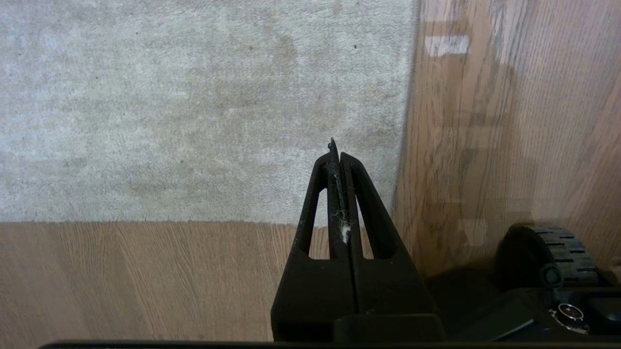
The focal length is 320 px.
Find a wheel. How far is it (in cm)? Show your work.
Location: (533, 246)
Edges: (495, 258), (588, 254)
Apparent size = √((588 - 495)² + (258 - 254)²) = 93 px
Real size ≈ 13.5 cm
Depth = focal length × real size / apparent size = 320 × 13.5 / 93 = 46.5 cm
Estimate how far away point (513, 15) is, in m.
0.402
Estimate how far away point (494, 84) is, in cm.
43.8
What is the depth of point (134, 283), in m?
0.608
